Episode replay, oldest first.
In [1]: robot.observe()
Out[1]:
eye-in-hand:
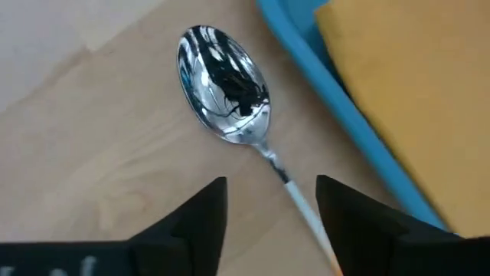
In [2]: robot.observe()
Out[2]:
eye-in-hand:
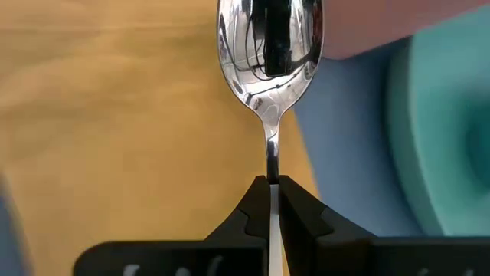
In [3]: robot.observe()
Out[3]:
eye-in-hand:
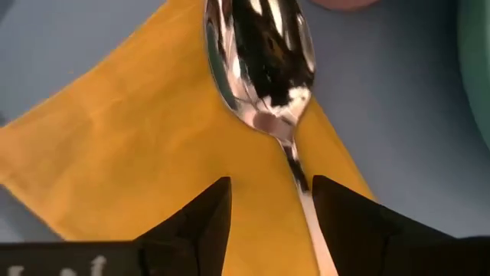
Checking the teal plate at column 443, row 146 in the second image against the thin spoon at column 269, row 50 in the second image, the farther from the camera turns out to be the teal plate.
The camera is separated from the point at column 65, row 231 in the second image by 3.7 in.
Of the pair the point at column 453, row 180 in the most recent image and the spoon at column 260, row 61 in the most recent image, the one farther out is the point at column 453, row 180 in the most recent image.
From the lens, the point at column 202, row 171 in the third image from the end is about 5.8 in away.
